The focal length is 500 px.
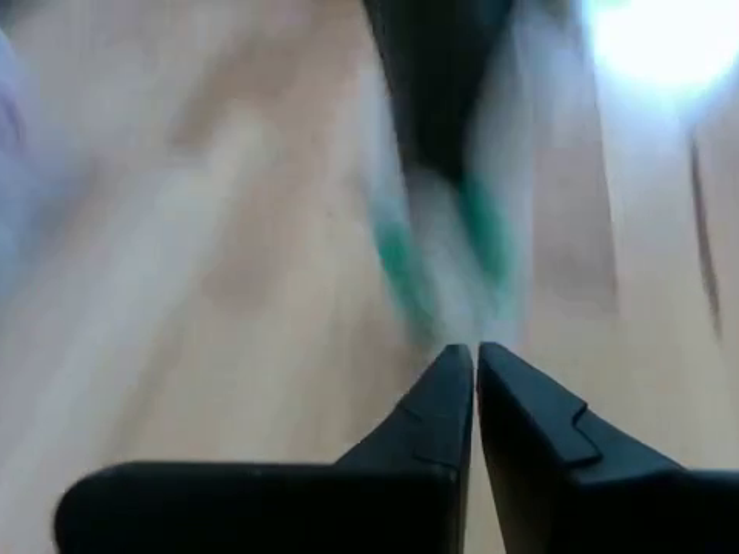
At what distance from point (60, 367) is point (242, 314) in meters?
0.092

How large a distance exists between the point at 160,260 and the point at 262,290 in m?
0.067

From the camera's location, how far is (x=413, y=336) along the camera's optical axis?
249mm

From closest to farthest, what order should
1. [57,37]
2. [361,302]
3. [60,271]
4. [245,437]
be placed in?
[245,437] < [361,302] < [60,271] < [57,37]

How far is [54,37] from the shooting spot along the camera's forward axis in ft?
1.538

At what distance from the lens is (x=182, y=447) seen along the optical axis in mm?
229

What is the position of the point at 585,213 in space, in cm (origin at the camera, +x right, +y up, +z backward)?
(12.7, 3.7, -28.2)

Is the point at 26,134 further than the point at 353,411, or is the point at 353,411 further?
the point at 26,134

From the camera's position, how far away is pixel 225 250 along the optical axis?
296 mm

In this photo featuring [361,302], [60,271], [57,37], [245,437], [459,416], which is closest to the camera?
[459,416]

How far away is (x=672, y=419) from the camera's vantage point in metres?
0.211

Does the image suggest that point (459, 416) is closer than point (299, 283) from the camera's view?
Yes

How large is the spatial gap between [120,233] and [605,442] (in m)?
0.314

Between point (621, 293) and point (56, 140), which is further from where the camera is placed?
point (56, 140)

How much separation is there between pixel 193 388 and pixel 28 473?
0.244 ft

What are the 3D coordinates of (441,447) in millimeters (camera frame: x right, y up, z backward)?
(9, -21, -61)

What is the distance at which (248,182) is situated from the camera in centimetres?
32.8

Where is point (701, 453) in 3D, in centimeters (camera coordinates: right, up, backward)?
(14.3, -7.6, -20.1)

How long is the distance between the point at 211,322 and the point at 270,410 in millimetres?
62

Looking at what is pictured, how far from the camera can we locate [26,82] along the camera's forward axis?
0.429 meters

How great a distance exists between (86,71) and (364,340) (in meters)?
0.353

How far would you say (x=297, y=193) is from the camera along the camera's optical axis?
0.318 meters

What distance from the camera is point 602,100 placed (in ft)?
1.113
